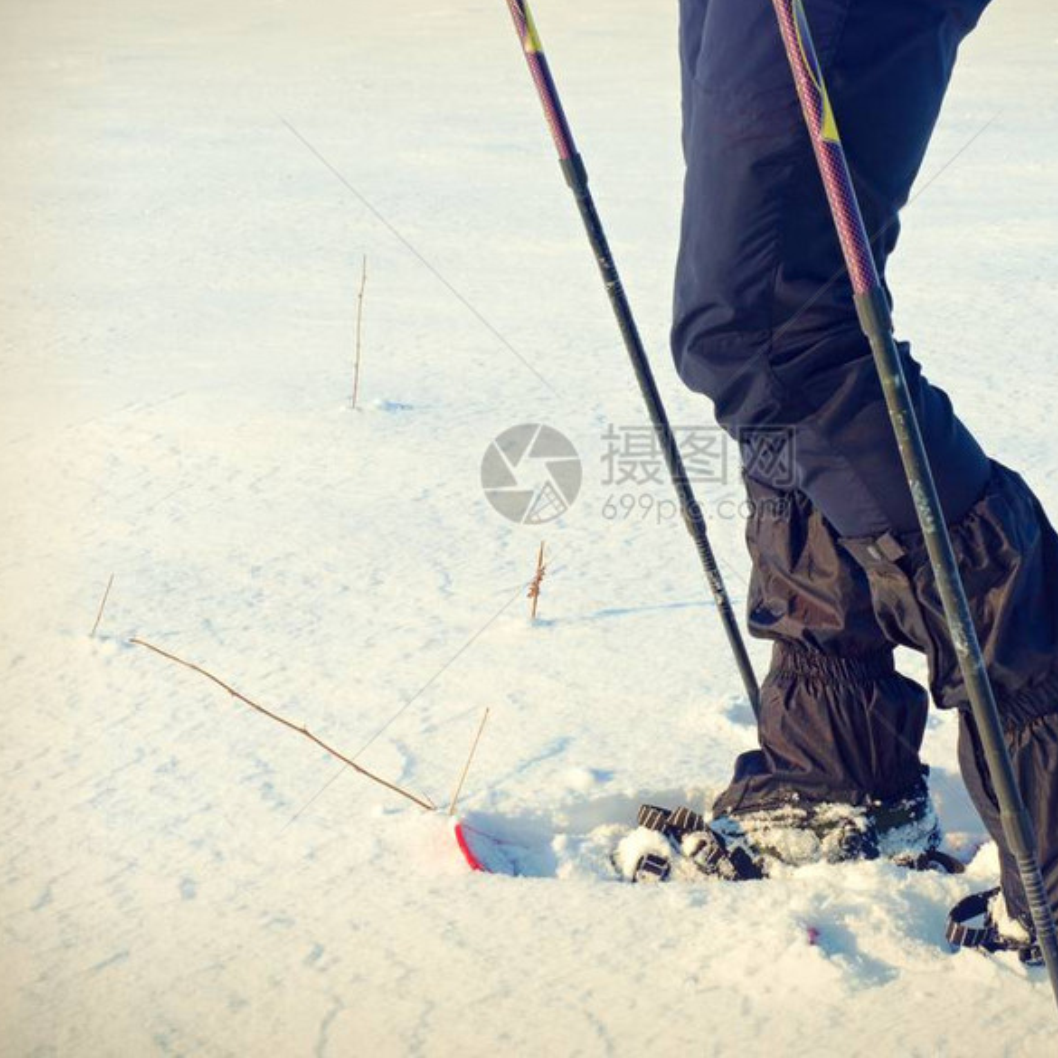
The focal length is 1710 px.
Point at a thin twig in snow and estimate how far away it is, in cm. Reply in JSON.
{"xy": [286, 724], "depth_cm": 157.0}
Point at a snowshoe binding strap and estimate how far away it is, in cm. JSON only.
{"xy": [691, 847], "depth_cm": 147.4}
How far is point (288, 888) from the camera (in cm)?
139.7
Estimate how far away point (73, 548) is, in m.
1.890
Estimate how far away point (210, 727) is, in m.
1.591
